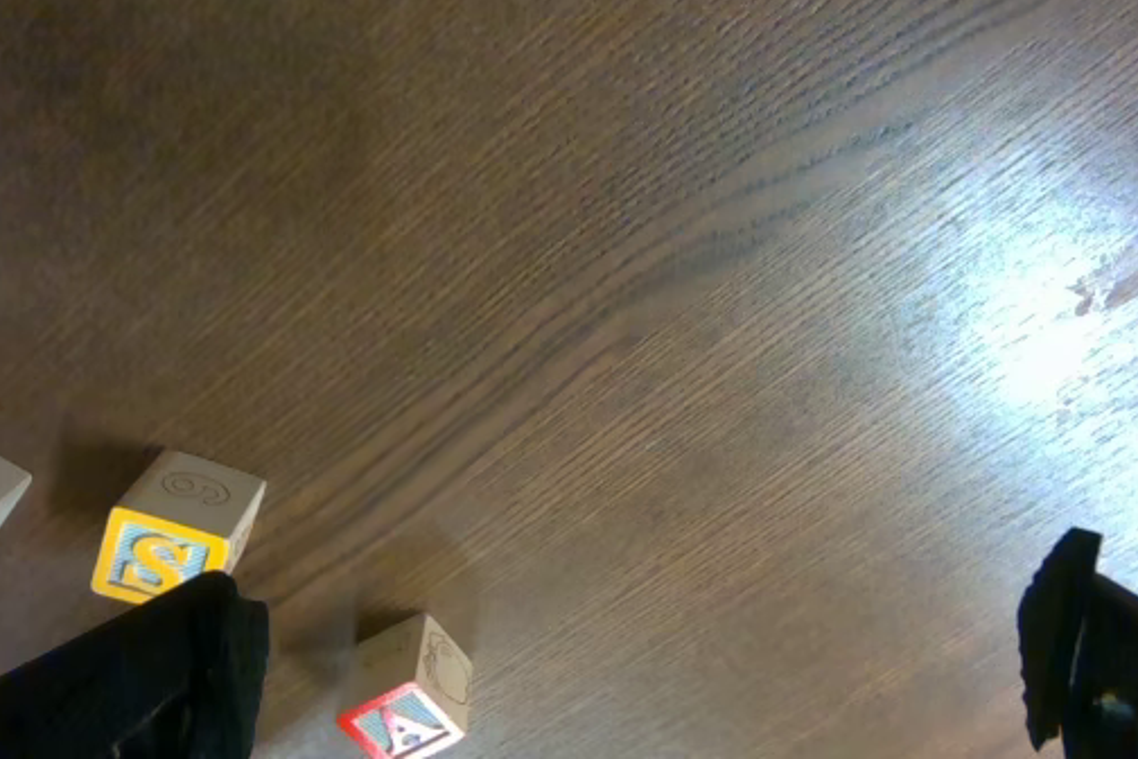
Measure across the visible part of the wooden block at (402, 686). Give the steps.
Physical span ≈ 3.7 cm
Edges: (353, 683), (468, 691)
Apparent span = sqrt((468 - 353)^2 + (691 - 683)^2) = 115 px
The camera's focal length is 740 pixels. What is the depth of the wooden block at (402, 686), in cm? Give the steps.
Distance = focal length * physical span / apparent span = 740 * 3.7 / 115 = 23.8 cm
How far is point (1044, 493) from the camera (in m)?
0.26
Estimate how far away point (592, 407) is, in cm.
22.4
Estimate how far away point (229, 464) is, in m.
0.22
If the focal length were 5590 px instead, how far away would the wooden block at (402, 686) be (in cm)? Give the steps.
Distance = focal length * physical span / apparent span = 5590 * 3.7 / 115 = 179.9 cm
